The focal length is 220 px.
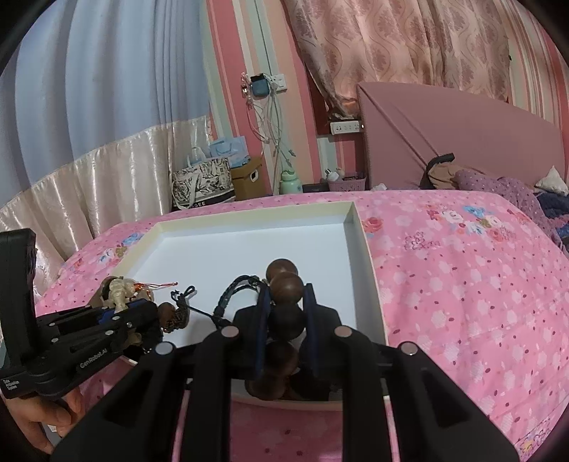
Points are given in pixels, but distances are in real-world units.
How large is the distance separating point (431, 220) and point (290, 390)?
26.0 centimetres

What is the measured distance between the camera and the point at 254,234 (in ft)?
1.034

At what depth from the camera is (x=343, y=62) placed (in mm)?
793

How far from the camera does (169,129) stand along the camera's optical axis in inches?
26.73

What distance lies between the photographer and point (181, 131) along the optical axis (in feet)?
2.732

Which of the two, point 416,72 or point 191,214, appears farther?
point 416,72

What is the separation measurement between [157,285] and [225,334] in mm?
231

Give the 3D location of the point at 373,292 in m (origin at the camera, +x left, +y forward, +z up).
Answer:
(-0.072, 0.164, -0.048)

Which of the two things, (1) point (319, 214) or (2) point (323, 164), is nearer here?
(1) point (319, 214)

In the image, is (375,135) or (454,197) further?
(375,135)

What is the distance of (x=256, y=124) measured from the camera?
105.2 centimetres

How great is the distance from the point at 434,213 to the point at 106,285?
454 mm

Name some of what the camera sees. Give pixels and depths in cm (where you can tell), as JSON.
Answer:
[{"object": "green bottle", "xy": [290, 181], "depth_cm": 112.2}, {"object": "pink headboard", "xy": [462, 142], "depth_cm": 78.7}, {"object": "pink flowered bedspread", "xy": [462, 284], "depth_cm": 15.7}, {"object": "dark wooden bead bracelet", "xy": [285, 288]}]

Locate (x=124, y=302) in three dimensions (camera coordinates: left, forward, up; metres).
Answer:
(0.157, 0.164, -0.068)

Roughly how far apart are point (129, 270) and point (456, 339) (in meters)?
0.408

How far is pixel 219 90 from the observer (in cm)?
96.4

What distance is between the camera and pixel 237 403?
4.81 inches

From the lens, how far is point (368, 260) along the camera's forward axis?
18.4 cm
